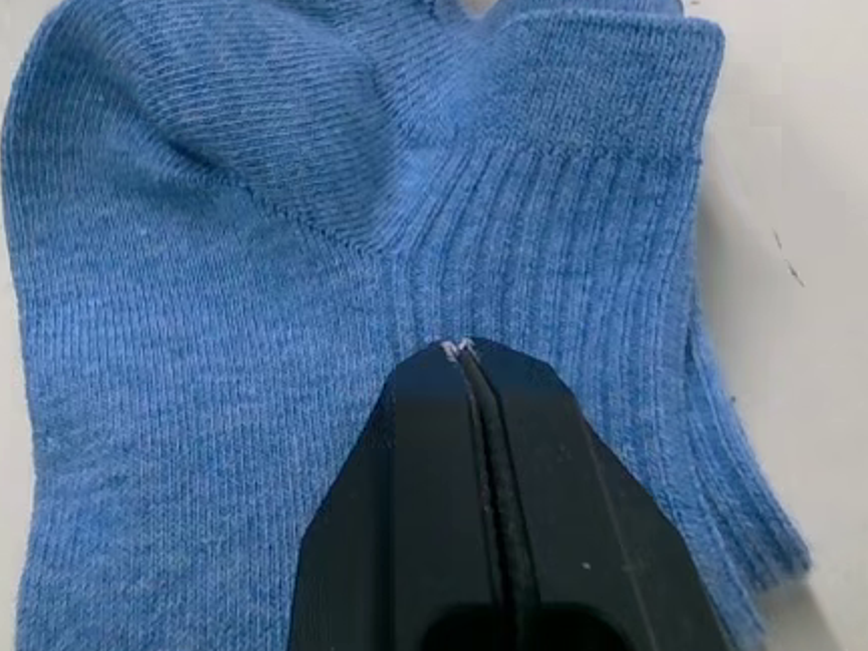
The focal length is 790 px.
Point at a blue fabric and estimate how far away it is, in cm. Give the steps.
Pixel: (286, 171)
Endpoints: (24, 363), (692, 254)
Span in pixels = sqrt((692 - 24)^2 + (363 - 254)^2) = 677 px
True span ≈ 9.5 cm
Depth = focal length * true span / span in pixels = 790 * 9.5 / 677 = 11.1 cm
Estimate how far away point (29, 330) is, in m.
0.11
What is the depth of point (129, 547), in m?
0.09
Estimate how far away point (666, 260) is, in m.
0.11
